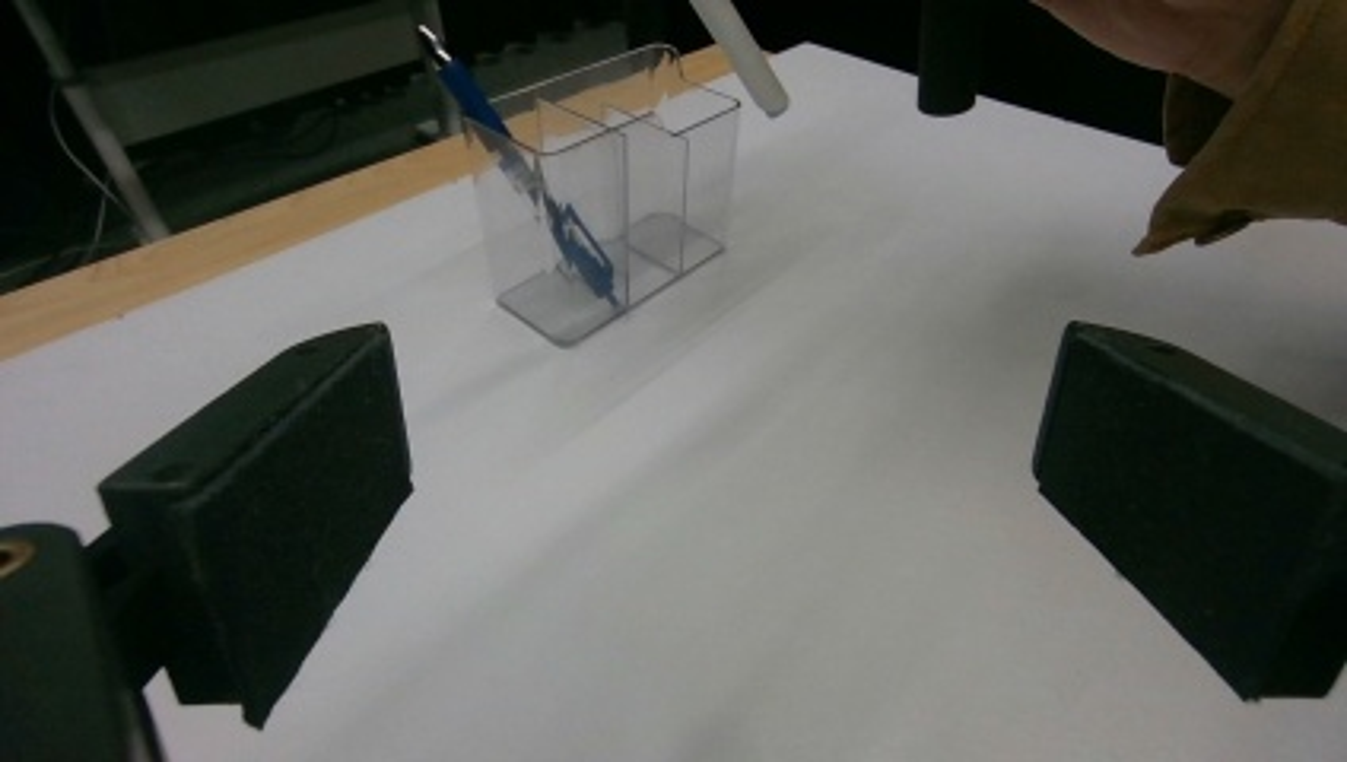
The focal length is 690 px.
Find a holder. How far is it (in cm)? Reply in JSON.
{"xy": [605, 179], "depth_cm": 29.8}
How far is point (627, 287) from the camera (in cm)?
35.0
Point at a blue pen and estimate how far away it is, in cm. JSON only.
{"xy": [582, 252], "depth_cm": 31.4}
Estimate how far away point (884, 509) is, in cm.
27.3
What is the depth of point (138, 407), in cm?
30.5
